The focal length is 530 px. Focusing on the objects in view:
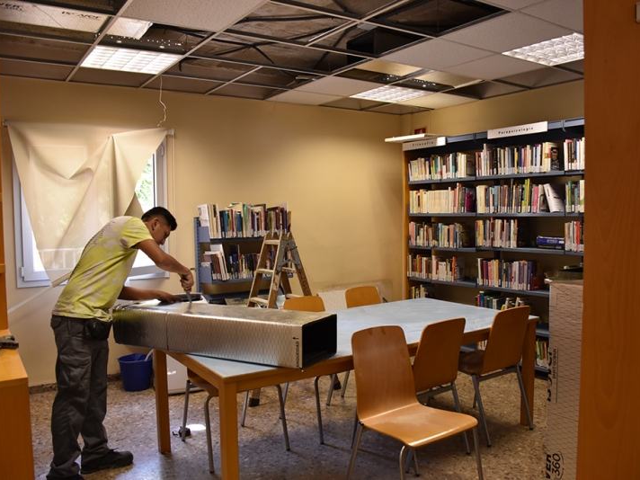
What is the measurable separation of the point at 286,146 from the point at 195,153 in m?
1.01

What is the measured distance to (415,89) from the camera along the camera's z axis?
510 cm

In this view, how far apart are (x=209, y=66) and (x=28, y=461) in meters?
3.78

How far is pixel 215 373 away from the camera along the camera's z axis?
2.45 metres

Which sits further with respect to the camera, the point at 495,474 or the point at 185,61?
the point at 185,61

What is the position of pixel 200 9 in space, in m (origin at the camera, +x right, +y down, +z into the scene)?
(-0.70, -1.34, 3.11)

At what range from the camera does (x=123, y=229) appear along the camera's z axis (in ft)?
9.83

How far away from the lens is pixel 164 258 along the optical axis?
2.98 metres

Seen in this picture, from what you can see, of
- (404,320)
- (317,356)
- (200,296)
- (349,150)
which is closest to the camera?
(317,356)

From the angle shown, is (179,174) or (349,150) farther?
(349,150)

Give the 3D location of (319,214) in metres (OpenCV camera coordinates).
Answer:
(0.00, -0.29, 5.97)

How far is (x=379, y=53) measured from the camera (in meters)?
4.04

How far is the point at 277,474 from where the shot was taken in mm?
3092

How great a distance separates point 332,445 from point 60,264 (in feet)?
8.91

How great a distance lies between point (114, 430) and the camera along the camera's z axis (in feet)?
12.4

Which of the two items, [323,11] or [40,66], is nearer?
[323,11]

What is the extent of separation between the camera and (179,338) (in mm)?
2785

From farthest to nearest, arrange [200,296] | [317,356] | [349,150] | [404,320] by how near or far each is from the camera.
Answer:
[349,150] → [200,296] → [404,320] → [317,356]

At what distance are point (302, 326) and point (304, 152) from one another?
3.66m

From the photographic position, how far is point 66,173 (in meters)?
4.51

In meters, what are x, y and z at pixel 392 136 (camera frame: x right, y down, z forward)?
(0.89, -1.27, 6.53)

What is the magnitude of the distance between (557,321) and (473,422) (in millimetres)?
791

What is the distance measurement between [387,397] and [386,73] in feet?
9.38
